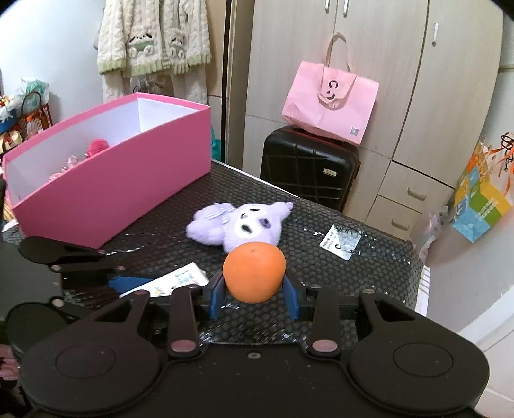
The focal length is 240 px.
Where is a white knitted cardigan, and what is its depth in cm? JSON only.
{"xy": [145, 37], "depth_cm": 70.6}
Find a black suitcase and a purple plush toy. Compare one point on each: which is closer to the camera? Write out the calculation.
Black suitcase: at (316, 168), depth ≈ 82.5 cm
Purple plush toy: at (220, 224), depth ≈ 26.1 cm
Depths: 26.1 < 82.5
Closer to the camera: purple plush toy
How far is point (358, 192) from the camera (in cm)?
104.3
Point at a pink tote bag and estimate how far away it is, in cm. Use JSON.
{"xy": [331, 102], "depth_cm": 75.3}
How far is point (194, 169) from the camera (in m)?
0.35
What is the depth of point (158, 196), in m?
0.31
